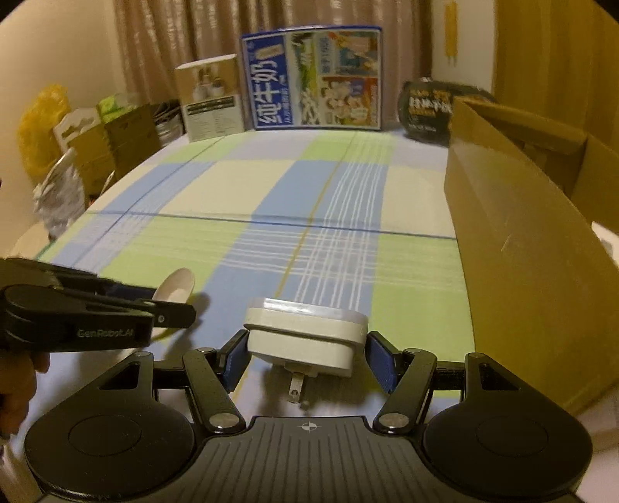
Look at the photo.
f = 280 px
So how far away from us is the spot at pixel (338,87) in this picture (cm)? Around 48 cm.
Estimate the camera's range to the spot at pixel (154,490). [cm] Around 3 cm.
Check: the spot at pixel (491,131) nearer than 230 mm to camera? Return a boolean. True
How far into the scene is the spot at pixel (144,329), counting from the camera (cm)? Around 14 cm.
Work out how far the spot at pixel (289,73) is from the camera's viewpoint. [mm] Around 479 mm.
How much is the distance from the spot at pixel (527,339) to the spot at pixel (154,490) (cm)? Around 15 cm.
